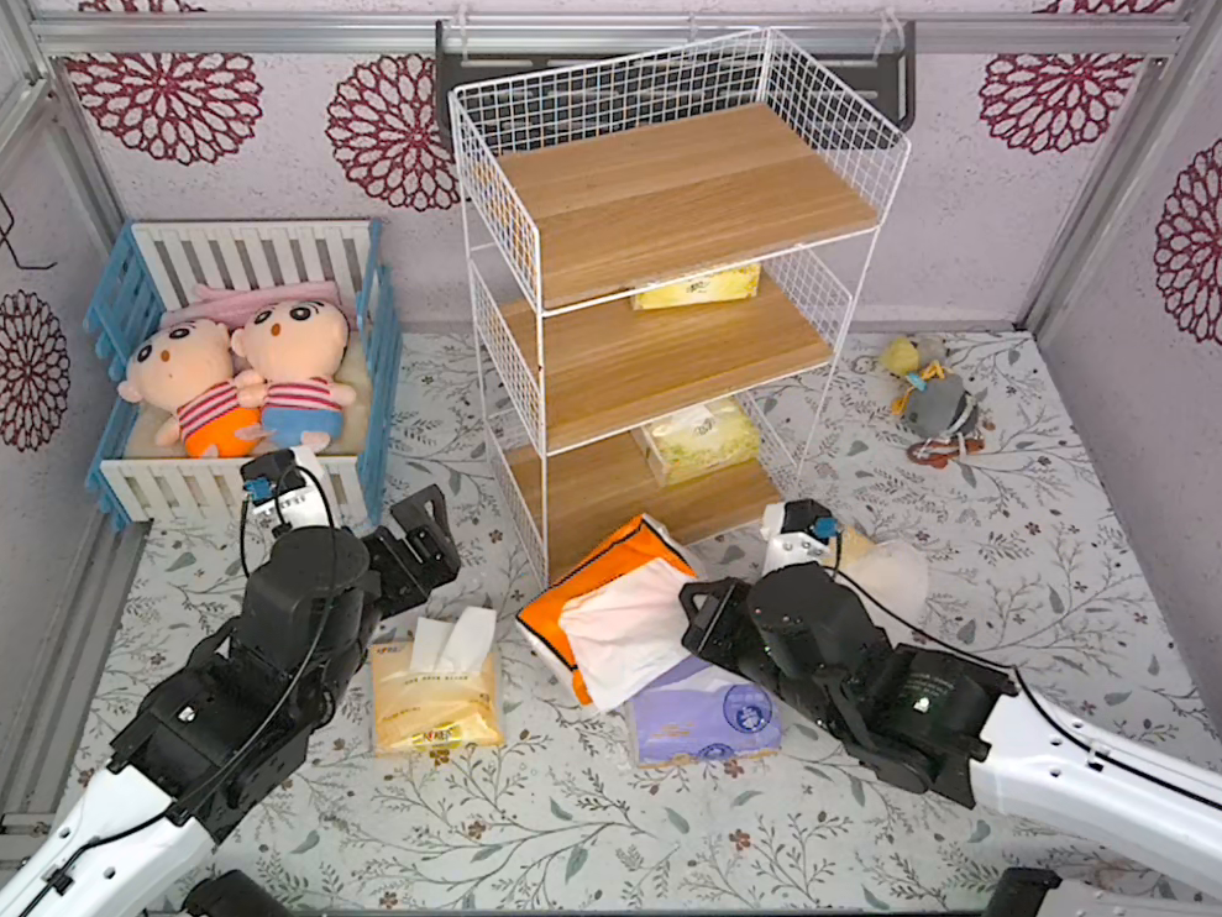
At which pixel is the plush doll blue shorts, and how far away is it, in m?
(298, 351), 1.009 m
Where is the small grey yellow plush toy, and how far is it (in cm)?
(934, 404), 108.6 cm
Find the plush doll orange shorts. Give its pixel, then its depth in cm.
(188, 372), 102.0 cm
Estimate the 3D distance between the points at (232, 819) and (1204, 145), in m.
1.095
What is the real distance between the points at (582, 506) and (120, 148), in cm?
67.6
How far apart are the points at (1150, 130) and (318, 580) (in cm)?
102.2
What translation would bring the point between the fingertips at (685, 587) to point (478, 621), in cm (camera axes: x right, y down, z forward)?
-18.4, 4.3, 6.5
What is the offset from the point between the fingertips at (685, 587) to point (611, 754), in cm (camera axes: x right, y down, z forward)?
-5.9, 17.6, 8.5
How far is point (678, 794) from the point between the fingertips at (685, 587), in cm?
21.4
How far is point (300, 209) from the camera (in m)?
1.138
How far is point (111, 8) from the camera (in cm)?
94.2
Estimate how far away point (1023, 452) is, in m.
1.113
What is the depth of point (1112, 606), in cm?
98.7
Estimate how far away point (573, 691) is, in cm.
77.4
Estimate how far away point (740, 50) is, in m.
0.811
